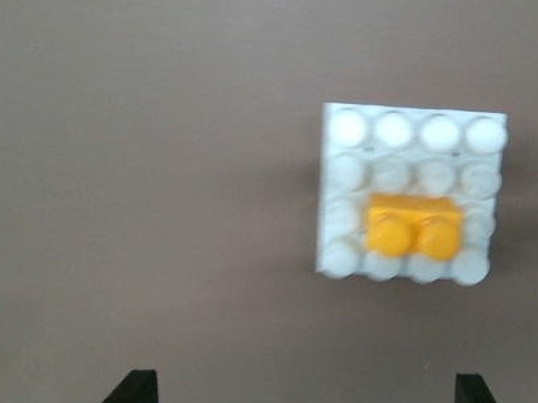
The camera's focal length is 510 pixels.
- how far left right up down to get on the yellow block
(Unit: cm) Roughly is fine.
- Right 5 cm, up 3 cm
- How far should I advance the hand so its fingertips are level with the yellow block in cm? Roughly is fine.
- 17 cm
